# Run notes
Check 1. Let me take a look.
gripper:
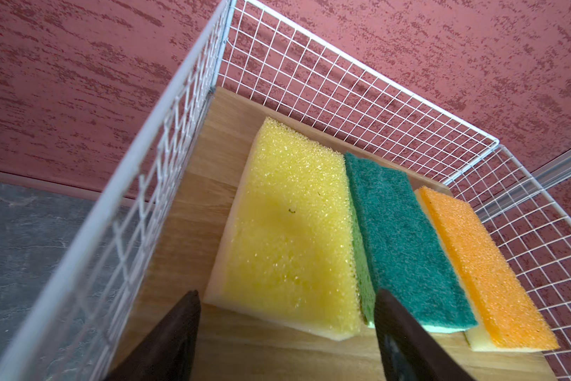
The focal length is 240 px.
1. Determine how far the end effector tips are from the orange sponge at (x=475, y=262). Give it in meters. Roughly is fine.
About 0.17 metres from the orange sponge at (x=475, y=262).
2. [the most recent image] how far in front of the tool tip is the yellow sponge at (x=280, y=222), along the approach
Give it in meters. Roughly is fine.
Looks like 0.04 metres.
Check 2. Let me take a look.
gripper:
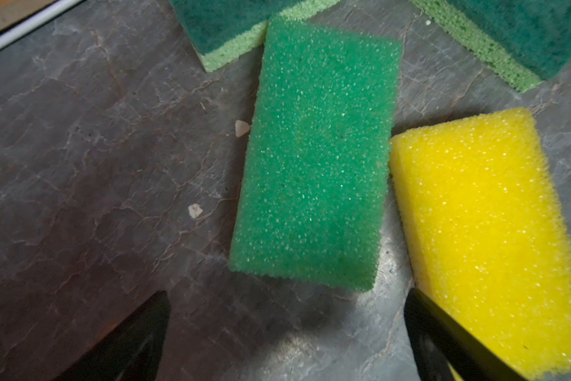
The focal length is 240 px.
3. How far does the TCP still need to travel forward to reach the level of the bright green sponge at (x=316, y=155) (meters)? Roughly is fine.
0.04 metres from the fingertips.
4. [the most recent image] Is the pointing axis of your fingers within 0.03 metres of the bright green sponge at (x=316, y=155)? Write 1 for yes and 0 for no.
0
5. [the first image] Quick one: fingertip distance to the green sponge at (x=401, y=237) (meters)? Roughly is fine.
approx 0.10 metres
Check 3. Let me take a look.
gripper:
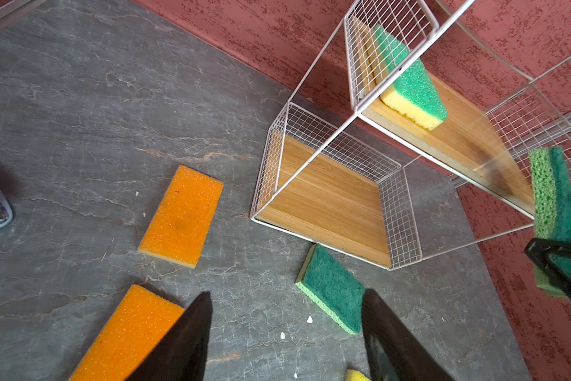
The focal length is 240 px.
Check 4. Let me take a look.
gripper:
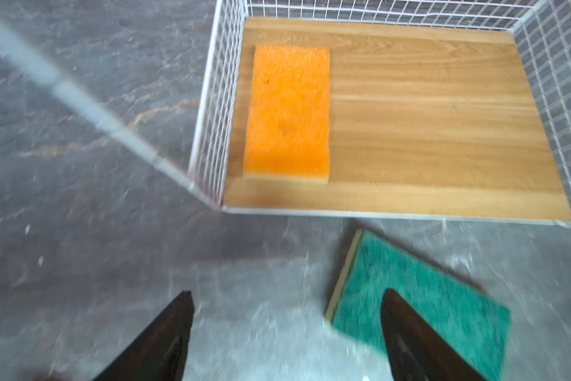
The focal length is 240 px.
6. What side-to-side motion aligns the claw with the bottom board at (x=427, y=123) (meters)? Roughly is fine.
I'd say 0.13 metres right.
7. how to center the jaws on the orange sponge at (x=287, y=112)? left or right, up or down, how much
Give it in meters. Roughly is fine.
0.00 metres right and 0.04 metres up.
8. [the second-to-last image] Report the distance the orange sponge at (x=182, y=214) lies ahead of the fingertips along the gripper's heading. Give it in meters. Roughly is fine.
Close to 0.19 metres.
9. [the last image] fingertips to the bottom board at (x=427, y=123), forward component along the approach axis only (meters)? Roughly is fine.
0.15 metres.
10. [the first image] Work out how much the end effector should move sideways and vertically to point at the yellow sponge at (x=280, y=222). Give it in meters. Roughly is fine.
It needs 0.00 metres left and 0.01 metres up.
